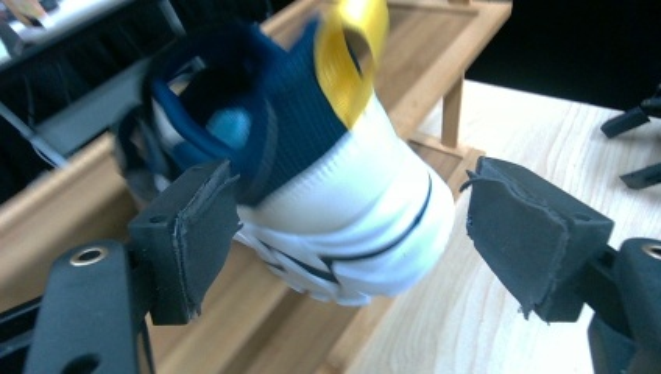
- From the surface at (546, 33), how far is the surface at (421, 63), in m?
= 0.569
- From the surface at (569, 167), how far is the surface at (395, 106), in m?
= 0.286
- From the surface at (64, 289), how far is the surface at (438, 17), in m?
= 0.328
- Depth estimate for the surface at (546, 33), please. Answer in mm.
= 660
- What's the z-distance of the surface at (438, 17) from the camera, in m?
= 0.301
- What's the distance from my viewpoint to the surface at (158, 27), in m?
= 1.773
